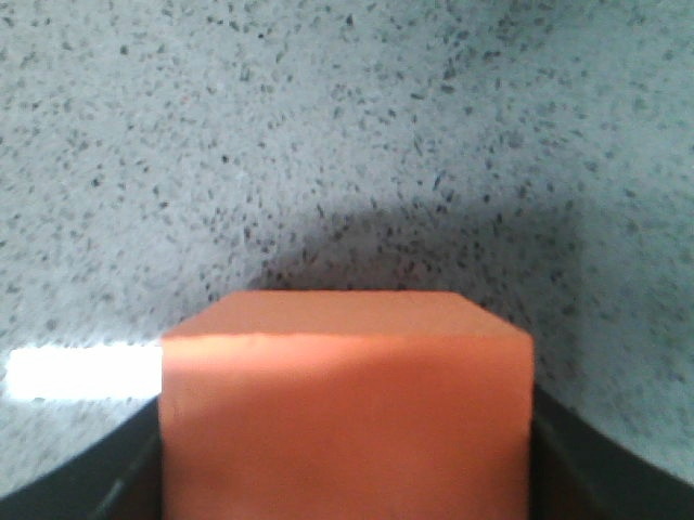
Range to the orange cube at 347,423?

It's about 0.082 metres away.

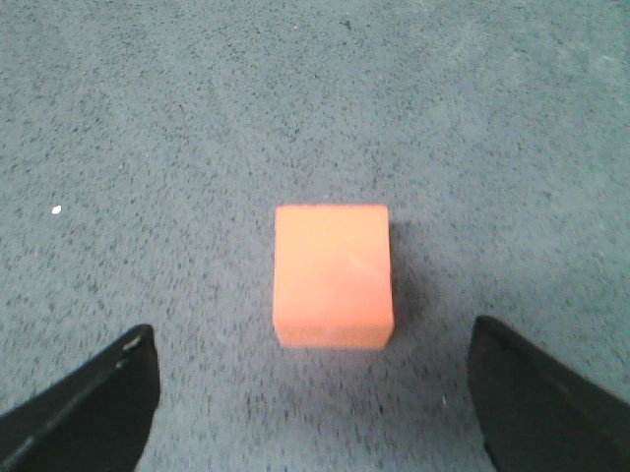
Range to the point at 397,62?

It's about 0.378 metres away.

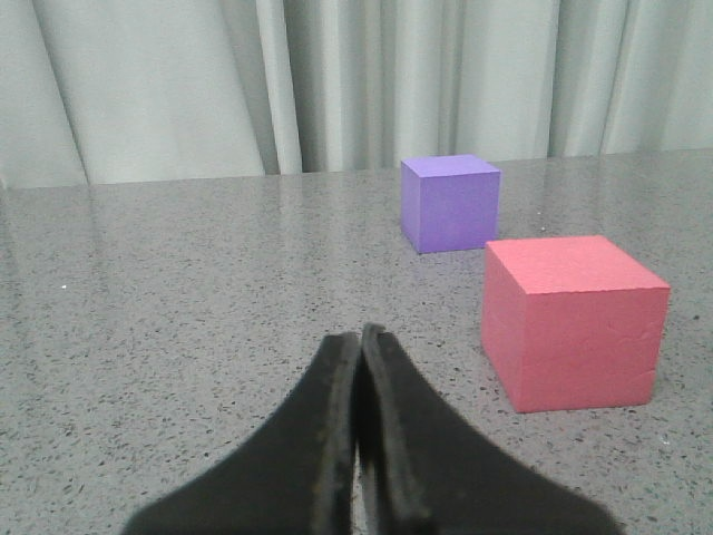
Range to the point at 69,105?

It's about 0.599 metres away.

